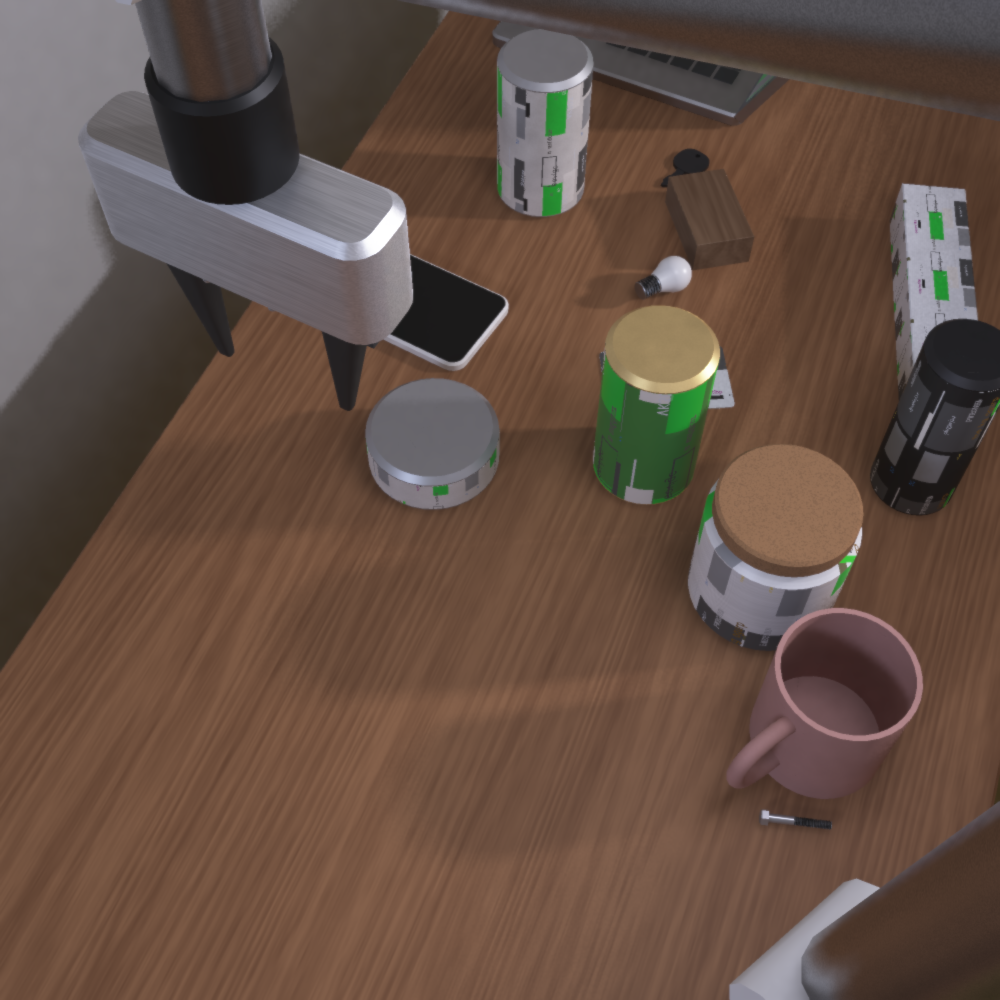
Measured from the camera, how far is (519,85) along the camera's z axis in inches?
34.13

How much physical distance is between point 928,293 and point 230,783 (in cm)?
55.5

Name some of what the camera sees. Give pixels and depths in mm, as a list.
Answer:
- jar [774, 543]: 689 mm
- block [709, 219]: 927 mm

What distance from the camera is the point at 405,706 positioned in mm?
744

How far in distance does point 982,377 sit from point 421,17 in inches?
38.19

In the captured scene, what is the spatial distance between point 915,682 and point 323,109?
2.933 ft

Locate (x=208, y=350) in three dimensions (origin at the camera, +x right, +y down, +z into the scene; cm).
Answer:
(-27.9, -14.3, 123.0)

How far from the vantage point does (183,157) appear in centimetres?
47.9

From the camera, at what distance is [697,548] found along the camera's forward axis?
0.745m

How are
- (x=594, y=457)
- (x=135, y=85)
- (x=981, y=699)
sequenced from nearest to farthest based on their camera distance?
(x=981, y=699) → (x=594, y=457) → (x=135, y=85)

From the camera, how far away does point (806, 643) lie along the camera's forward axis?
0.712 meters

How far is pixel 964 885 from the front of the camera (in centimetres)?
31.4

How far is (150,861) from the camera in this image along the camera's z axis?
27.30 inches

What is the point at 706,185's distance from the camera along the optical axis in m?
0.946

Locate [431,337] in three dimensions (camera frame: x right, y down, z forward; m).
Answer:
(-0.047, -0.112, 0.888)

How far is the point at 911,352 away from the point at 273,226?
0.501 metres

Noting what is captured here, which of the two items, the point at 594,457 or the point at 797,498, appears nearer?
the point at 797,498
